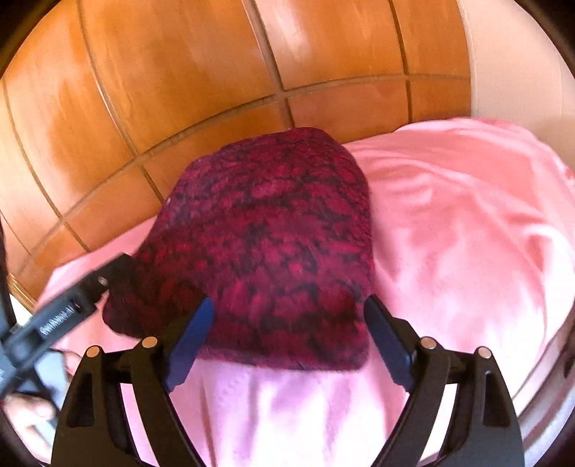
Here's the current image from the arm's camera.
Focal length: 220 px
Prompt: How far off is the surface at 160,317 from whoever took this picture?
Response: 0.129 m

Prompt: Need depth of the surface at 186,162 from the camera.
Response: 0.506 m

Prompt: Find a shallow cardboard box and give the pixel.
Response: not in view

